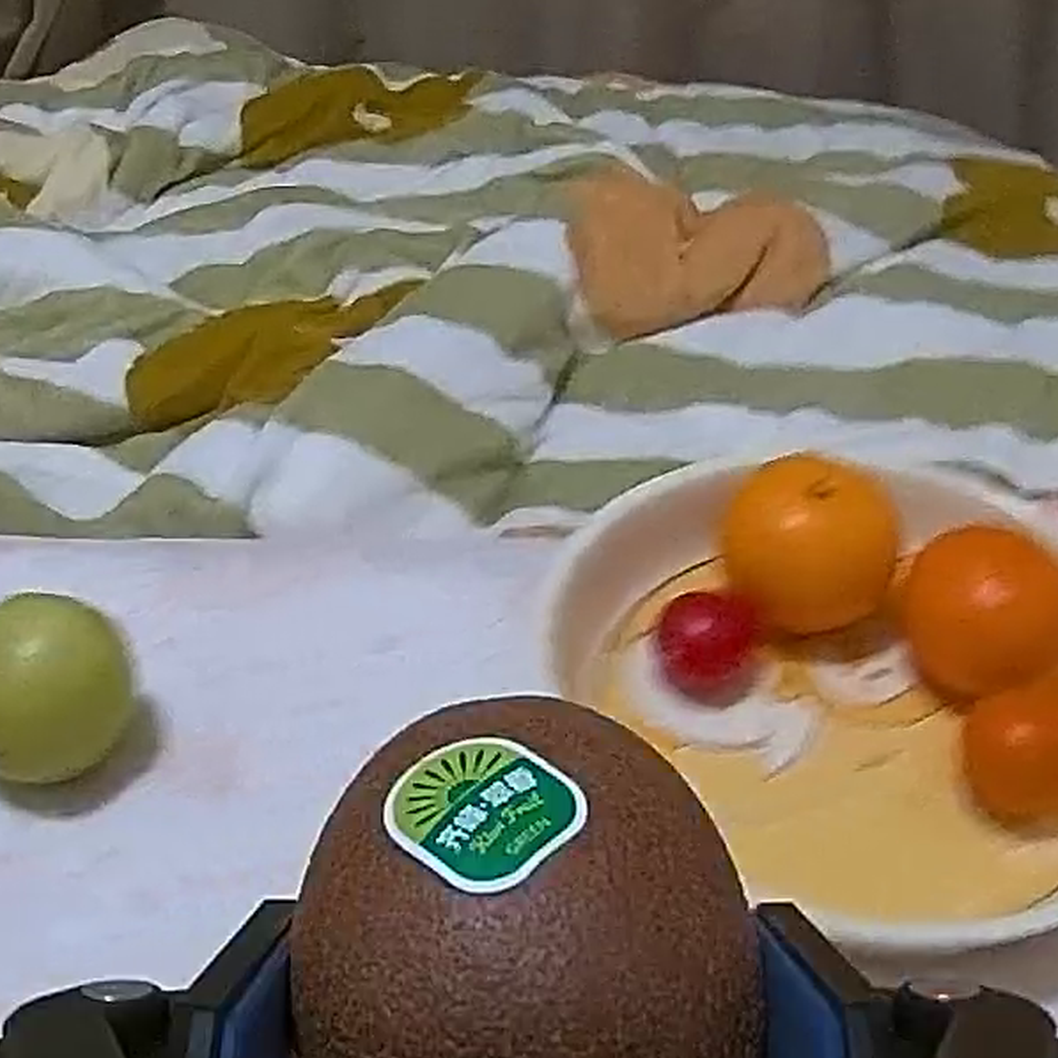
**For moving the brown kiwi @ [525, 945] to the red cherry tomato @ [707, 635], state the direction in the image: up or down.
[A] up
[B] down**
[A] up

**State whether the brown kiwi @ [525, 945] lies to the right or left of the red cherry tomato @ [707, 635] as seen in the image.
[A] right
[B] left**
[B] left

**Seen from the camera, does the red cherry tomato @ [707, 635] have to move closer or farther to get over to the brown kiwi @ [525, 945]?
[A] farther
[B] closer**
[B] closer

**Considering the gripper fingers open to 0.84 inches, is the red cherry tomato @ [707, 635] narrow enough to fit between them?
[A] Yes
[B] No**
[B] No

